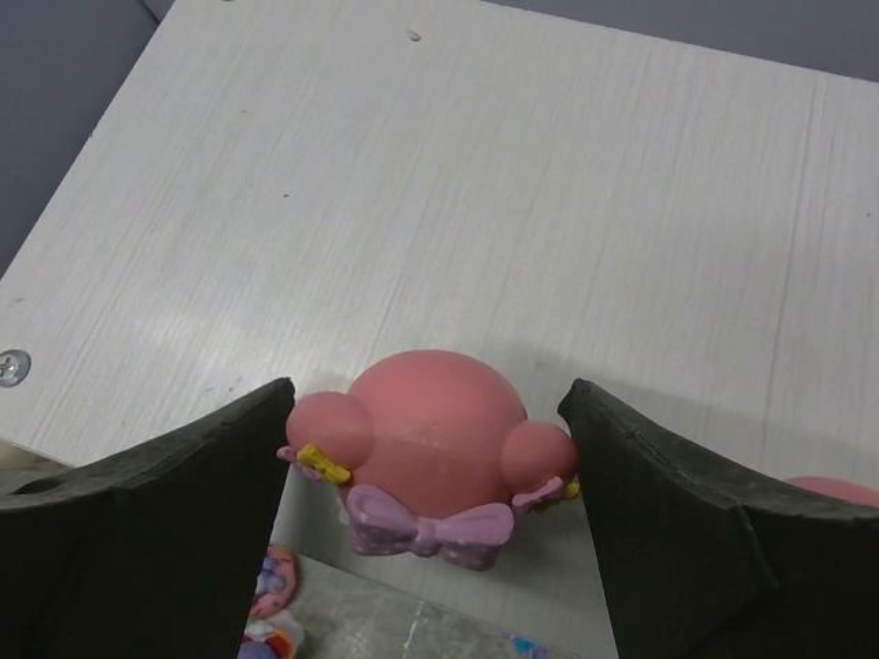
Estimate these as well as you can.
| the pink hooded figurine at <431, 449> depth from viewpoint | 10 cm |
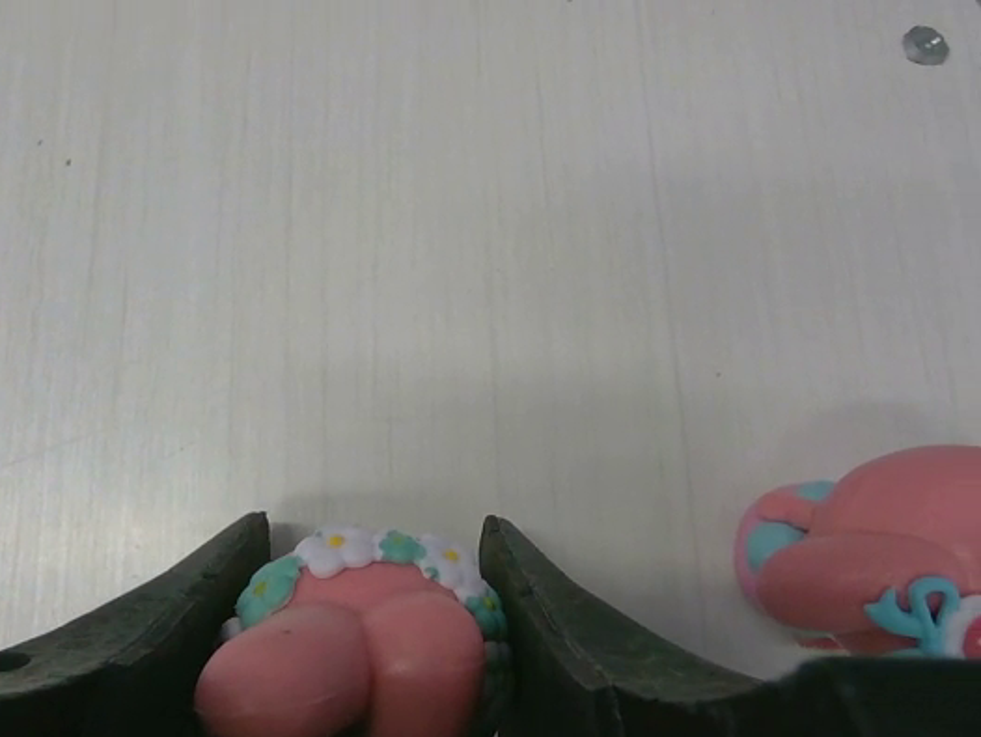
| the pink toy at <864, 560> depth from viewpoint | 11 cm |
